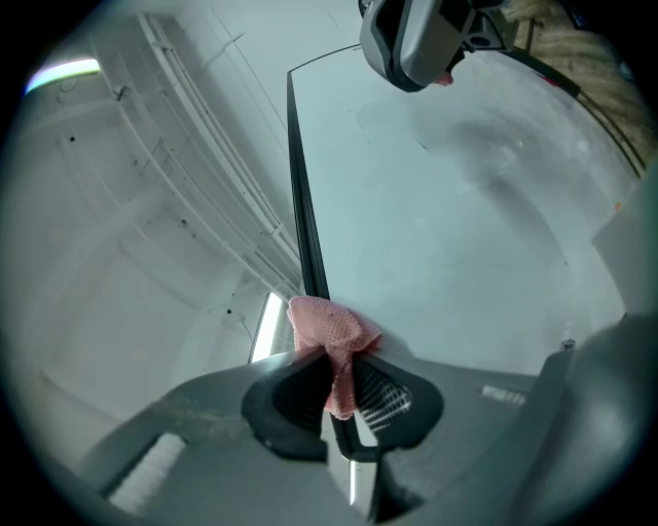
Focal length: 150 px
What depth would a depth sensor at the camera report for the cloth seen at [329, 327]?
Estimated at 9.6 cm.
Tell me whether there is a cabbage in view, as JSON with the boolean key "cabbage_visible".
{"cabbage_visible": false}
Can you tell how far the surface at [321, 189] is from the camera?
Depth: 14.9 cm.
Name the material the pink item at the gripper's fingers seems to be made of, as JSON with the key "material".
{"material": "fabric"}
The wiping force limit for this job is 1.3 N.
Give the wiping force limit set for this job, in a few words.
1.3 N
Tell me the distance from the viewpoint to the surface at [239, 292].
Roughly 213.3 cm from the viewpoint.
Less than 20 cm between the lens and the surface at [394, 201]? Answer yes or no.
Yes.
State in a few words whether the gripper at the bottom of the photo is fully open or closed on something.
Closed on something
